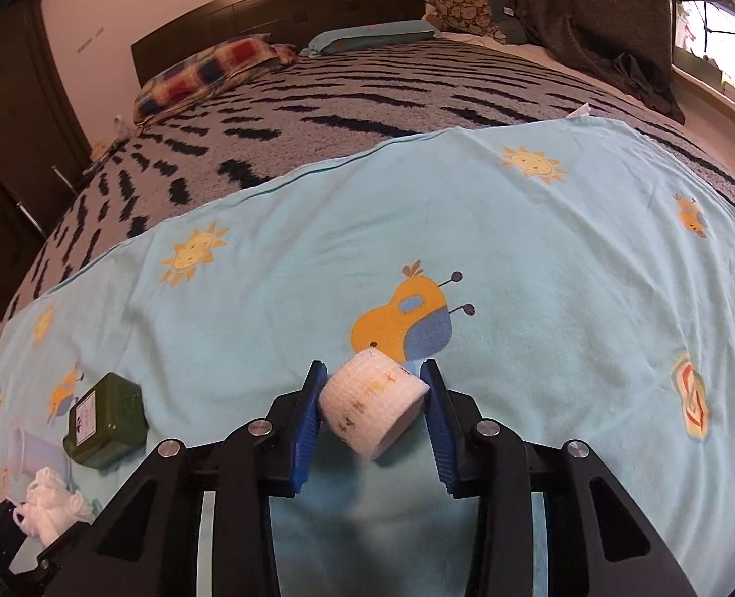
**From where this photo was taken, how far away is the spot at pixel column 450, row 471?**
It's about 69 millimeters away.

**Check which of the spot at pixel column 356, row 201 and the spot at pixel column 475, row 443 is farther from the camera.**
That would be the spot at pixel column 356, row 201.

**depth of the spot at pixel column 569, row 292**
About 132 millimeters from the camera.

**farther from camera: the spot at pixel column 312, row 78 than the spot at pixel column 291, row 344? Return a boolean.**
True

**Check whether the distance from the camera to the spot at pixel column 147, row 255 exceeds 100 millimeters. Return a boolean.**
True

